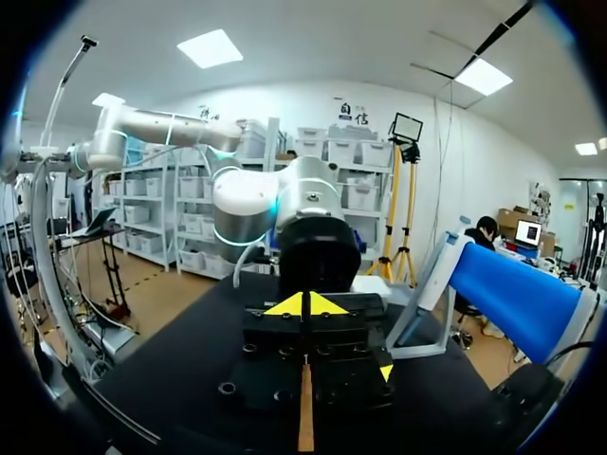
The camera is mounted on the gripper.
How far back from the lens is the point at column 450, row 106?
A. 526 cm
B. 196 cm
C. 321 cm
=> B
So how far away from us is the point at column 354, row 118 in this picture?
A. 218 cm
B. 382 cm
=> A
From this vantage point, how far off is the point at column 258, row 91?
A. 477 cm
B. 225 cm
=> B
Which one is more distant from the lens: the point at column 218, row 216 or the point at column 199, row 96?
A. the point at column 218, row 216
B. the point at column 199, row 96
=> B
